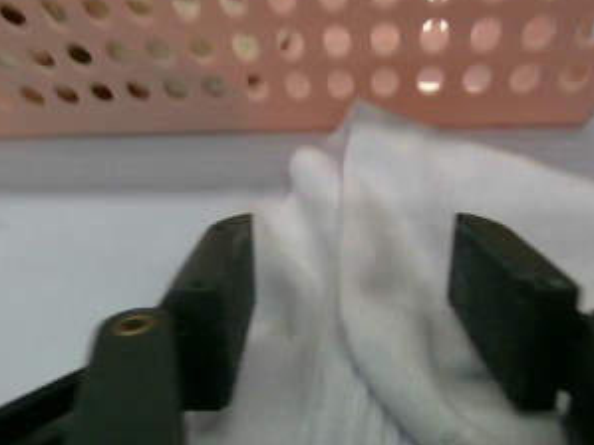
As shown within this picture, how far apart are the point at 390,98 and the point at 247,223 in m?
0.081

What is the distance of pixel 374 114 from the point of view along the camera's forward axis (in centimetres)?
12.2

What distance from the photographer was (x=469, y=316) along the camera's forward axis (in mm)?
84

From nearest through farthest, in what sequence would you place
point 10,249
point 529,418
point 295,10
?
point 529,418 < point 295,10 < point 10,249

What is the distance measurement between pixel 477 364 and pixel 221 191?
4.13 inches

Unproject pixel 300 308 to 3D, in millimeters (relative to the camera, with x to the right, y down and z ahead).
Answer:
(1, 19, 96)

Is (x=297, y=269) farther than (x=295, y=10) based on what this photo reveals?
No

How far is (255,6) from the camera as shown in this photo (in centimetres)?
13.1

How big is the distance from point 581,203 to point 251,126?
11.6cm

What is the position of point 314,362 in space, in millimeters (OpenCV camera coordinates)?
(4, 28, 86)

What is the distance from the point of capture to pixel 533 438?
7.2 centimetres

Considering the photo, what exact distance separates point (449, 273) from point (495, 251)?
16 millimetres

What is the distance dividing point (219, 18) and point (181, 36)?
15 millimetres

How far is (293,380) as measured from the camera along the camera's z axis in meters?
0.086

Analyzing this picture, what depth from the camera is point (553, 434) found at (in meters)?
0.071

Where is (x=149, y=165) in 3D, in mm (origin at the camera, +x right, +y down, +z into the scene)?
(-58, -22, 173)

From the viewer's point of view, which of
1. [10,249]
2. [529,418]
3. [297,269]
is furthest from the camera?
[10,249]

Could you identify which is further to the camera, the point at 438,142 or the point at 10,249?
the point at 10,249

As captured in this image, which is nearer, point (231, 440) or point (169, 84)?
point (231, 440)

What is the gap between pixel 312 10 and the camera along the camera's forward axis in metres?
0.129

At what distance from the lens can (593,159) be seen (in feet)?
0.452

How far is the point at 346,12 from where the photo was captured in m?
0.128

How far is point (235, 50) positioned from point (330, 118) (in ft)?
0.136
